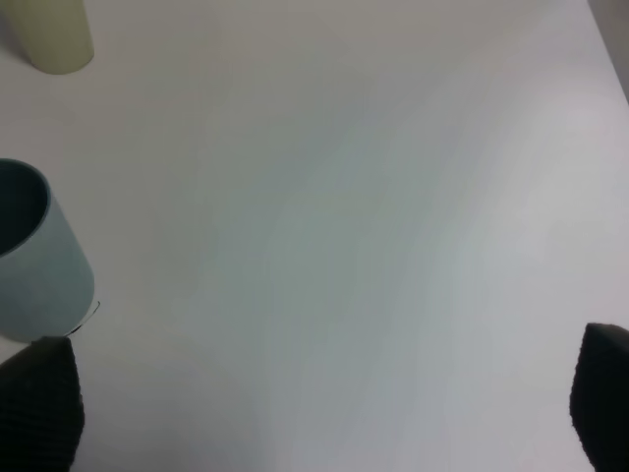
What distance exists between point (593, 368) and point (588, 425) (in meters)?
0.012

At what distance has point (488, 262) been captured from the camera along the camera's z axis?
373 mm

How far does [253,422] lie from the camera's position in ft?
0.980

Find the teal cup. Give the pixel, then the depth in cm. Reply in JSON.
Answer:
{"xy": [34, 265], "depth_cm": 25.1}

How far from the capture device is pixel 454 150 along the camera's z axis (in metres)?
0.431

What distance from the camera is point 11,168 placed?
262mm

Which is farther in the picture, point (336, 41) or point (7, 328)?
point (336, 41)

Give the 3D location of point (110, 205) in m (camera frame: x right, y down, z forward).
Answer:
(-0.127, -0.020, 0.371)

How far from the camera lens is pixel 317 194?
0.393 m

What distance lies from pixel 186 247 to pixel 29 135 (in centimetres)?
14.0

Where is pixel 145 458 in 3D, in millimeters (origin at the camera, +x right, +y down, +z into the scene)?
(-80, 104, 284)

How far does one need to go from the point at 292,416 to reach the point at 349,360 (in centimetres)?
4.4

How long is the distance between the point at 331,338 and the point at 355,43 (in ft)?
0.895

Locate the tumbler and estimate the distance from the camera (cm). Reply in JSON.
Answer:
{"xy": [55, 35], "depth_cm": 40.5}

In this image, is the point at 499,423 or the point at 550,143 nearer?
the point at 499,423

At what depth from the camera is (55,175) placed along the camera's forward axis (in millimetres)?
381

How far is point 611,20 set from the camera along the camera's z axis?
567mm

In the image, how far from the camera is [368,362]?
12.75 inches
